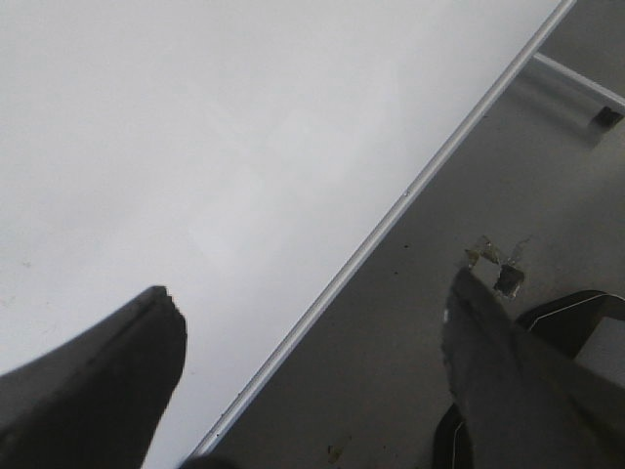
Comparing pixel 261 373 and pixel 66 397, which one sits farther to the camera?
pixel 261 373

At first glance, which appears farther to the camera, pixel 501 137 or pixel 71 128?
pixel 501 137

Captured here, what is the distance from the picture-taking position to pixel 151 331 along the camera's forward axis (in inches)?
3.82

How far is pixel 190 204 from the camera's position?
1.111 feet

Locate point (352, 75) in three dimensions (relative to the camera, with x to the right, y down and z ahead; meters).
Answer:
(0.031, -0.108, 0.379)

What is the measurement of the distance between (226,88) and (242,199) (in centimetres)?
8.3

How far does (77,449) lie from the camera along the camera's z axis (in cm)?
7.4

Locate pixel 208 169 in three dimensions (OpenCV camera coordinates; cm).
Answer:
(-7.4, -3.0, 33.7)

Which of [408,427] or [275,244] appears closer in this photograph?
[275,244]

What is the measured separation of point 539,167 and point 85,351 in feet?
4.101

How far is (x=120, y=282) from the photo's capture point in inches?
12.95

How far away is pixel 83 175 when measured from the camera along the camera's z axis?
0.292 metres

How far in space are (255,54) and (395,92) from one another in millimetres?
139

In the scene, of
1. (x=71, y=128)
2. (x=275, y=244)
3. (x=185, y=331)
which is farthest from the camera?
(x=275, y=244)

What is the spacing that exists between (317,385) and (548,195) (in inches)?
27.73

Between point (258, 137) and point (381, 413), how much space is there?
892 mm

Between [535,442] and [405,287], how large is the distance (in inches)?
42.76

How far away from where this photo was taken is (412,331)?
3.628 feet

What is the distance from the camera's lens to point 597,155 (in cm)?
116.1

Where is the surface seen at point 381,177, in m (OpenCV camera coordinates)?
(0.062, -0.032, 0.438)

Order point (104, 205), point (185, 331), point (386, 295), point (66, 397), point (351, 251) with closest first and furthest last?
point (66, 397)
point (185, 331)
point (104, 205)
point (351, 251)
point (386, 295)

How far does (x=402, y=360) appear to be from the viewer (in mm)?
1091

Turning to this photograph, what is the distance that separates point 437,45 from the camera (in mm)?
418
